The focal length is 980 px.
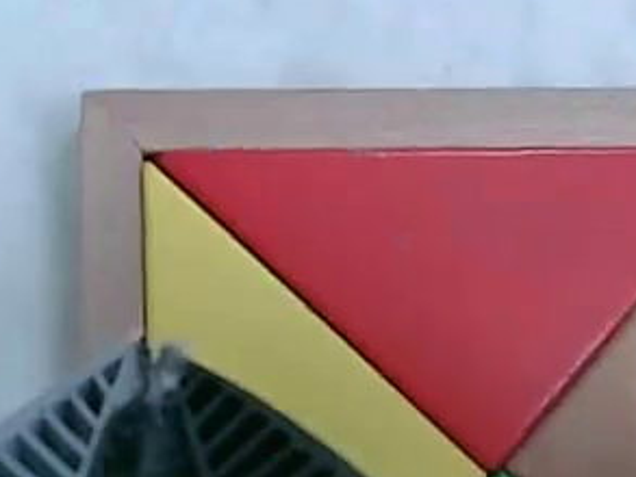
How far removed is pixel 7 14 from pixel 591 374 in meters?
0.10

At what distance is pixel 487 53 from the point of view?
6.12 inches

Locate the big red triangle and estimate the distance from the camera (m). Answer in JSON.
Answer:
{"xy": [448, 269], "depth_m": 0.143}

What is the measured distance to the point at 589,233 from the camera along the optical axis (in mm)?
148

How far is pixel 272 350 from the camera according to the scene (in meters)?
0.14

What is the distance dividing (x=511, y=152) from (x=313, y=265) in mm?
34

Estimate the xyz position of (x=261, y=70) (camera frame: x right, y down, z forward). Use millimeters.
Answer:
(-8, -25, 149)

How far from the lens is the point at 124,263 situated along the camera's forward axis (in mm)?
139

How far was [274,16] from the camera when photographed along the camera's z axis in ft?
0.49

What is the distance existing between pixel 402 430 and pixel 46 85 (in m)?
0.07

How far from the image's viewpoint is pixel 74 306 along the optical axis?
0.14 meters

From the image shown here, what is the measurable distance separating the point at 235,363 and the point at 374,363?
19mm

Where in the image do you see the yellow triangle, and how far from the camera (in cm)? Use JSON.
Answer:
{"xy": [274, 356], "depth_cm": 13.7}

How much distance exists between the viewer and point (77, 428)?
0.365ft

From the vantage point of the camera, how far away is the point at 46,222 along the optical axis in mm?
140

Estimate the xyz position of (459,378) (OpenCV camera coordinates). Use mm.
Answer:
(19, 19, 141)
